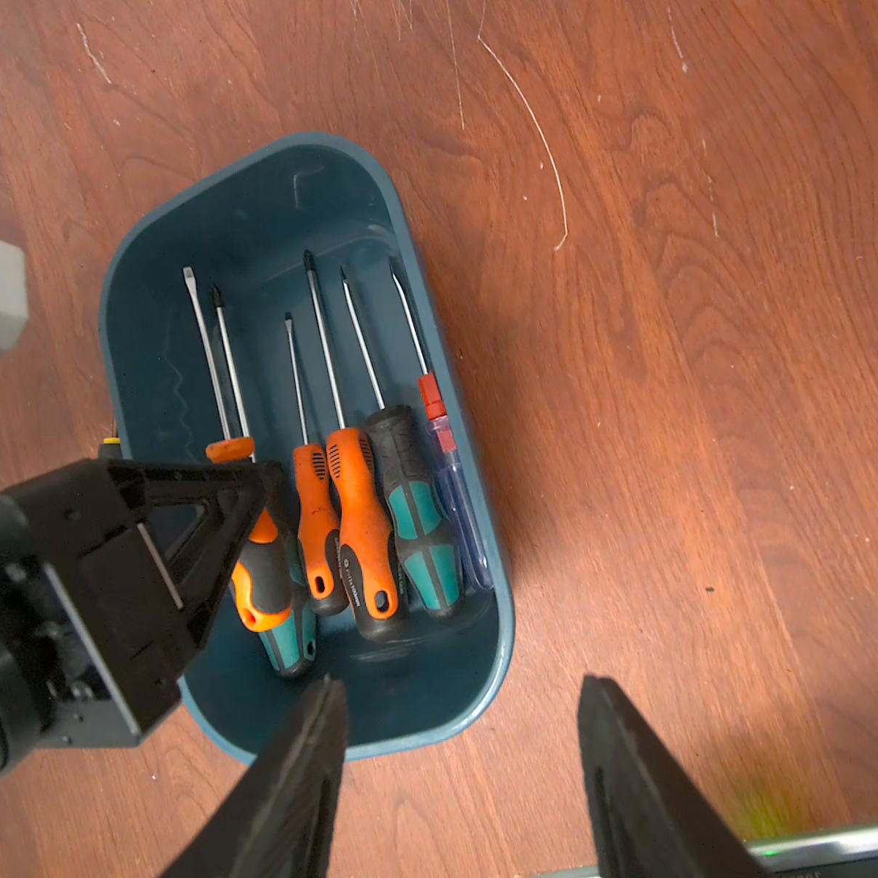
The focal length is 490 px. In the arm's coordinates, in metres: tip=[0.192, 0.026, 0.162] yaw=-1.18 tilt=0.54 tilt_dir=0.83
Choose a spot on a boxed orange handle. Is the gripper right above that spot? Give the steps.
Boxed orange handle: at (365, 533)
Going straight down, the gripper lands at: (550, 551)
Offset right in the picture ~ -0.088 m
Offset up in the picture ~ 0.008 m
Picture right, in the arm's axes = (cos(yaw), sin(yaw)) = (cos(-1.18), sin(-1.18)) = (0.381, -0.925)
Picture up, in the arm's axes = (-sin(yaw), cos(yaw)) = (0.925, 0.381)
Move = offset right * picture right + offset up * picture up = -0.088 * (0.381, -0.925) + 0.008 * (0.925, 0.381) = (-0.026, 0.084) m
Goal = tip + move = (0.192, 0.026) + (-0.026, 0.084) = (0.166, 0.110) m
Length of the move = sqrt((-0.026)**2 + 0.084**2) = 0.088 m
Lined up (within 0.02 m)? 0.088 >= 0.02, so no
